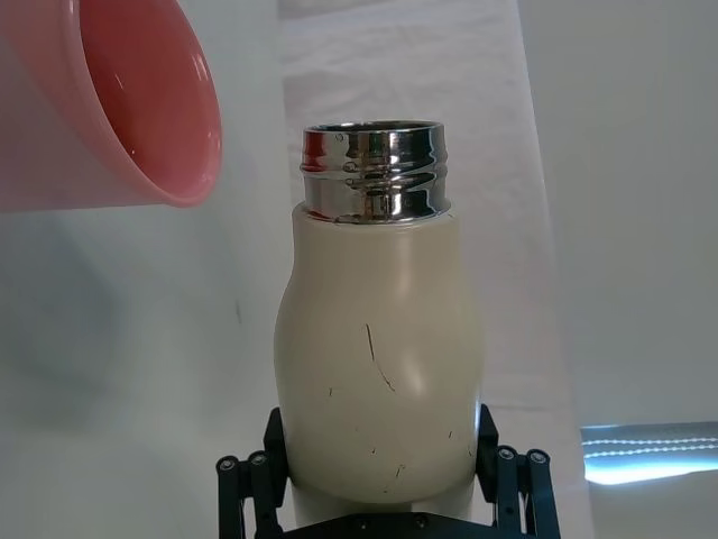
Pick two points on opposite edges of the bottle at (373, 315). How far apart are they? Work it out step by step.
Actual size ~ 6.1 cm
Endpoints: (276, 330), (472, 300)
Apparent size = sqrt((472 - 276)**2 + (330 - 300)**2) = 198 px
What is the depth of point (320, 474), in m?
0.142
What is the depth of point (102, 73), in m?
0.144
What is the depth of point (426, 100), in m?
0.564
